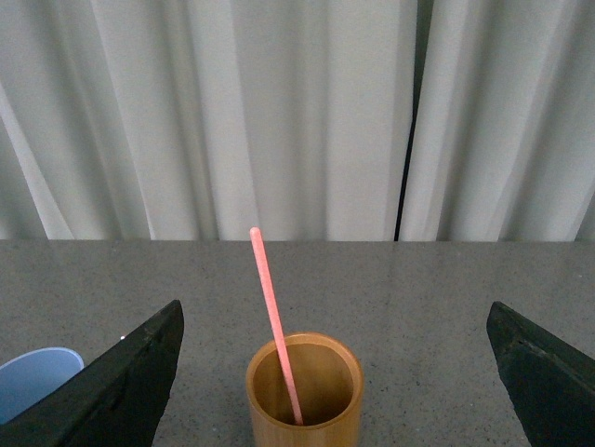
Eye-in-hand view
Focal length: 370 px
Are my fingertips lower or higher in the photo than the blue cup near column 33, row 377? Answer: Higher
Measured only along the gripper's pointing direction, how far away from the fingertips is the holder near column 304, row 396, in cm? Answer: 12.2 cm
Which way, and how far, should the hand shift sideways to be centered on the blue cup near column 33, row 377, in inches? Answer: Left by 8.9 in
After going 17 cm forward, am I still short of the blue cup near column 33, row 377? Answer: No
